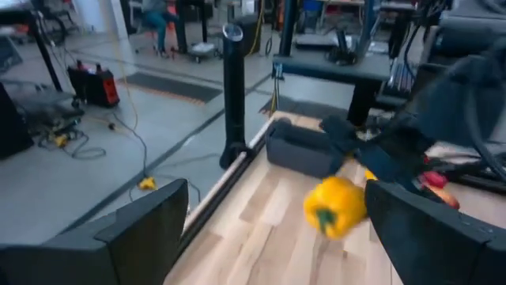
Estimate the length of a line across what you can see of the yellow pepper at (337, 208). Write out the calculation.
Physical size ≈ 6.9 cm
Opposite edges: (317, 185), (353, 225)
Size in pixels = √((353 − 317)² + (225 − 185)²) = 54 px
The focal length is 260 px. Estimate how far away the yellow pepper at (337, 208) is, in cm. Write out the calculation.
Distance from the camera = focal length × physical size ÷ size in pixels = 260 × 6.9 ÷ 54 = 33.2 cm
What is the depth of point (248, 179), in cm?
65.2
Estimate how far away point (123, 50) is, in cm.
456.9
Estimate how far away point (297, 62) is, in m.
1.03
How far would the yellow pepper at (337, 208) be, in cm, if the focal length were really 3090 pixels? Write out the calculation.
Distance from the camera = focal length × physical size ÷ size in pixels = 3090 × 6.9 ÷ 54 = 394.8 cm
